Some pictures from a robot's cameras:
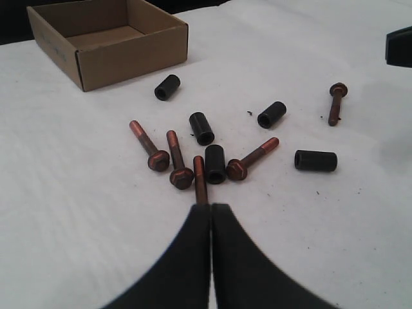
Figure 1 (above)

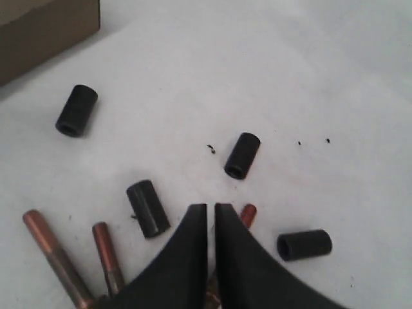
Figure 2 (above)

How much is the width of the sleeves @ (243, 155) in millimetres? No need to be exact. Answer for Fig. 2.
17mm
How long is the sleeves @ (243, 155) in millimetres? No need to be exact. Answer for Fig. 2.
38mm
